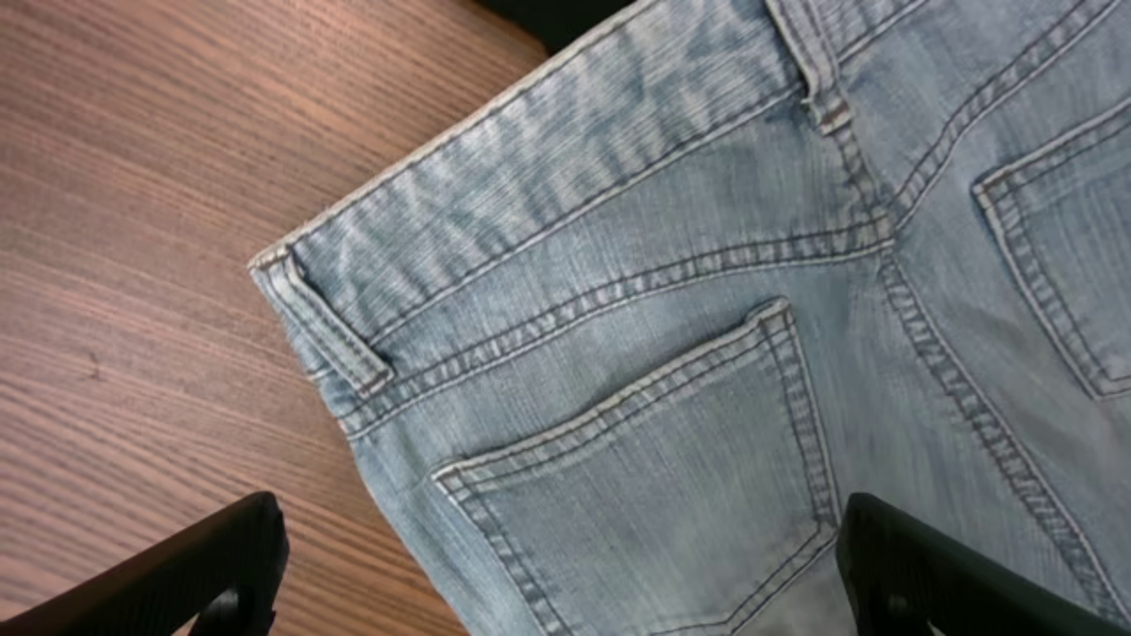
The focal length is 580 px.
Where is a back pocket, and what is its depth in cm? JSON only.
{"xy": [654, 513], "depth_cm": 21.6}
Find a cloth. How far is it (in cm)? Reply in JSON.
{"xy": [725, 294], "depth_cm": 19.4}
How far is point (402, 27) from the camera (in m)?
0.16
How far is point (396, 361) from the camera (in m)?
0.19
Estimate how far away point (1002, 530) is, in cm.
22.5
